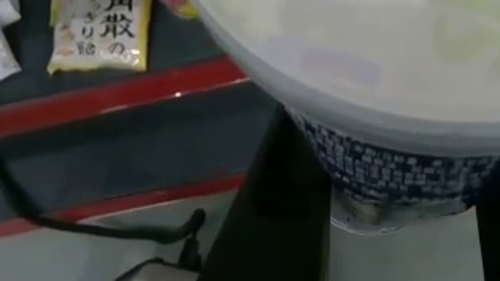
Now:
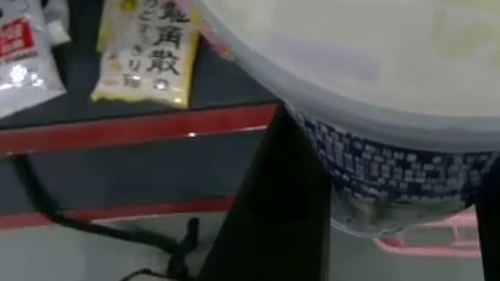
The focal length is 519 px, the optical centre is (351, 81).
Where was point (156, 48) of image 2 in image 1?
[108, 13]
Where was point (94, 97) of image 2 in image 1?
[50, 70]
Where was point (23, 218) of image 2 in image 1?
[5, 226]
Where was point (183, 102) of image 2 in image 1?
[141, 63]
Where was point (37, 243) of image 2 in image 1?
[24, 251]
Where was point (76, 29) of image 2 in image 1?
[26, 5]
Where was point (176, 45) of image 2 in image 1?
[129, 8]
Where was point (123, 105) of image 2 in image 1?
[80, 74]
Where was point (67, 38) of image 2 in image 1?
[18, 17]
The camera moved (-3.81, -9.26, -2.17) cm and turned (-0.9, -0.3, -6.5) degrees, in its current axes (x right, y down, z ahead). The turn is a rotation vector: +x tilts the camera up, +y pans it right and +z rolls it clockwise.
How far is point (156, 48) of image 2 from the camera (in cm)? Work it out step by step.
In image 1: (108, 13)
Lens distortion: small
With the camera's turn undone = (108, 13) rotated by (0.9, 0.3, 6.5) degrees = (120, -22)
Disparity in y = -22 − 48 = -70 px
Pixels from centre = -22 − 81 = -103 px
Depth = (focal length × move down − pixels from centre × move ahead) / disparity = (519 × (-9.26) − (-103) × (-2.17)) / (-70) = (-4805.94 − 223.51) / (-70) = -5029.45 / (-70) = 71.8 cm
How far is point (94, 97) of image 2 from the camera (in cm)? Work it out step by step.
In image 1: (50, 70)
Lens distortion: small
With the camera's turn undone = (50, 70) rotated by (0.9, 0.3, 6.5) degrees = (57, 28)
Disparity in y = 28 − 97 = -69 px
Pixels from centre = 28 − 81 = -53 px
Depth = (focal length × move down − pixels from centre × move ahead) / disparity = (519 × (-9.26) − (-53) × (-2.17)) / (-69) = (-4805.94 − 115.01) / (-69) = -4920.95 / (-69) = 71.3 cm
